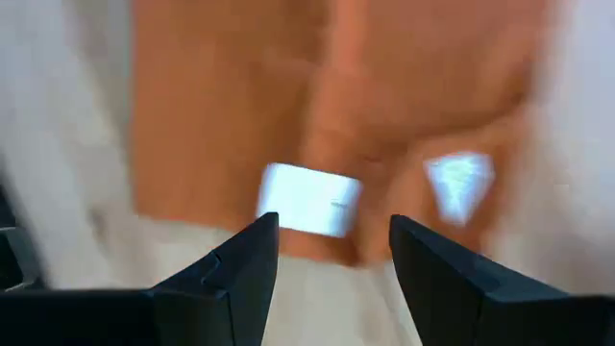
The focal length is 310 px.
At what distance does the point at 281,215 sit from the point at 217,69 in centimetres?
10.1

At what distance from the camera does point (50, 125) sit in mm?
225

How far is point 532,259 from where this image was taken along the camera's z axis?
0.173 meters

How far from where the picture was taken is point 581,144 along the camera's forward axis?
0.538 ft

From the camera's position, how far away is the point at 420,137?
178mm

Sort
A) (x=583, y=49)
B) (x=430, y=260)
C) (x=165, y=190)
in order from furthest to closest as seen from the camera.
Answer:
(x=165, y=190) > (x=583, y=49) > (x=430, y=260)

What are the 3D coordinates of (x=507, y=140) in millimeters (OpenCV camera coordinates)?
(110, -18, 171)

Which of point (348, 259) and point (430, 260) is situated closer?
point (430, 260)

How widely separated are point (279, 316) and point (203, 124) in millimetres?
135

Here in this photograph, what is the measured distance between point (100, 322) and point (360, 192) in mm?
158

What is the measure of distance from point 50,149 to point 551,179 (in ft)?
1.075

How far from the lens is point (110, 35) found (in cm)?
21.1

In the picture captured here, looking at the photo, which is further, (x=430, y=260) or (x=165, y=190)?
(x=165, y=190)

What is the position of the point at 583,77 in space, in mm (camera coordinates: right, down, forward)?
(144, -51, 162)

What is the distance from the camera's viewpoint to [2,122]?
233 mm

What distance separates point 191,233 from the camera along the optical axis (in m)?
0.210

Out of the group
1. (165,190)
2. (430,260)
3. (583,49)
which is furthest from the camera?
(165,190)

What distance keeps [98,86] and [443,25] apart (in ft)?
0.746

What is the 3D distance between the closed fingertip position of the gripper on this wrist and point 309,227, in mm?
79

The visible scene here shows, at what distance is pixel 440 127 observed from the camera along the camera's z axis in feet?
0.577

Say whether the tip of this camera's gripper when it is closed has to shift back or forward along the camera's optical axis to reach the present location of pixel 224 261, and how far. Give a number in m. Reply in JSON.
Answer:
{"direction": "back", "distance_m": 0.041}

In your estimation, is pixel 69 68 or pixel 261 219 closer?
pixel 261 219

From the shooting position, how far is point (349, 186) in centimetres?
18.3

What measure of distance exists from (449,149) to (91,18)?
25.0 cm

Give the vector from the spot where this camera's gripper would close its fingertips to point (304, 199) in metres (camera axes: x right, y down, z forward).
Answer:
(-0.013, -0.003, 0.078)

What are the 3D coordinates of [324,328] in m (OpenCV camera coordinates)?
(0.010, 0.098, 0.197)

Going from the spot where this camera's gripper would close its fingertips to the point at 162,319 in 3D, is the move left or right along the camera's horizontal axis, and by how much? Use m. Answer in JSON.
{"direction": "left", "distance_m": 0.027}
